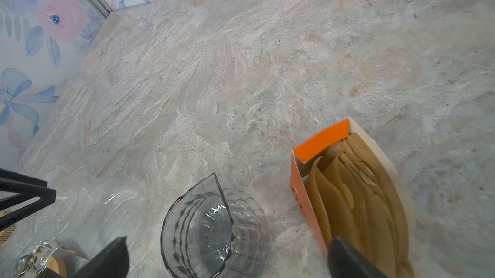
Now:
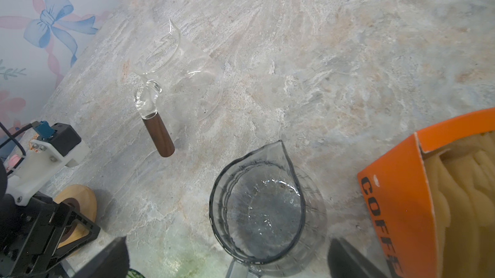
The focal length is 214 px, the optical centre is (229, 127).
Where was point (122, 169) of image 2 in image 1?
[91, 228]
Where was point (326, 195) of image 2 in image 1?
[271, 210]
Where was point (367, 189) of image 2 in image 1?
[296, 197]
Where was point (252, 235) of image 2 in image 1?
[214, 263]
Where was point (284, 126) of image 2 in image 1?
[230, 157]
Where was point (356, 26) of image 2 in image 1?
[275, 64]
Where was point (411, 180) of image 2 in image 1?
[300, 185]
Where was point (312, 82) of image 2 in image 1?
[248, 115]
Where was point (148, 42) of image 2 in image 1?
[106, 102]
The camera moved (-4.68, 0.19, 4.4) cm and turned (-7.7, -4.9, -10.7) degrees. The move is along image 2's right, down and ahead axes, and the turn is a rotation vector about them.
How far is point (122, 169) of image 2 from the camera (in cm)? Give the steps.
Same point in image 1: (91, 228)
Lens distortion: small, but non-square pixels can throw off triangulation
Depth ≈ 35.7 cm
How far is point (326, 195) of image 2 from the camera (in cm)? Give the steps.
Same point in image 1: (271, 210)
Lens distortion: small, but non-square pixels can throw off triangulation
Depth ≈ 23.7 cm
